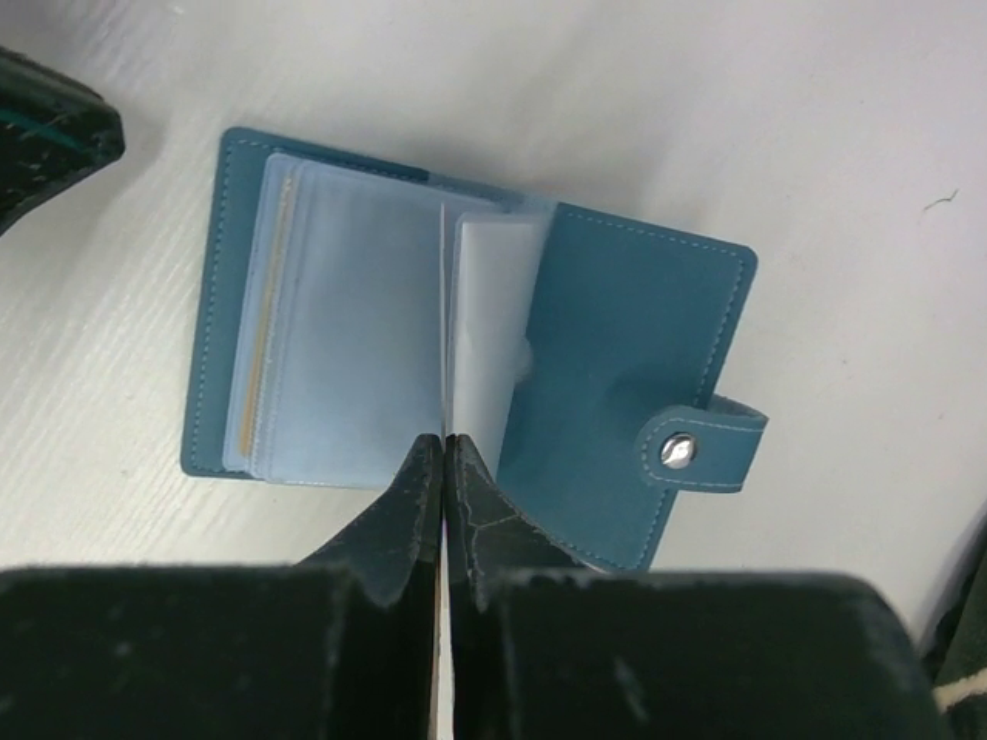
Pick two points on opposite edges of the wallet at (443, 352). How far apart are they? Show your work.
True span ≈ 15.4 cm
Edge pixels: (201, 297), (763, 426)
Apparent span = √((763 - 201)² + (426 - 297)²) = 577 px
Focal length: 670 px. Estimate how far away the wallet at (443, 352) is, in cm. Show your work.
Depth = focal length · true span / apparent span = 670 · 15.4 / 577 = 17.9 cm
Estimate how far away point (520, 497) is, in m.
0.21
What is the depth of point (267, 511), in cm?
21.9
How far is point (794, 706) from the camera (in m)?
0.03
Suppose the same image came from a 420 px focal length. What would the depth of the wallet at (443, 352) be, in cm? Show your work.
Depth = focal length · true span / apparent span = 420 · 15.4 / 577 = 11.2 cm
